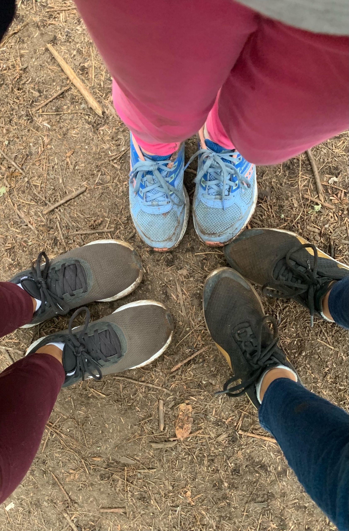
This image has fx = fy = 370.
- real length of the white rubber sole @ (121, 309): 25.8 cm
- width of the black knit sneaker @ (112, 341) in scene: 9.9 cm
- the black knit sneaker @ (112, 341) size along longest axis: 26.3 cm
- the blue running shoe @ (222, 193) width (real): 10.3 cm
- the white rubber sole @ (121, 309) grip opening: 11.6 cm
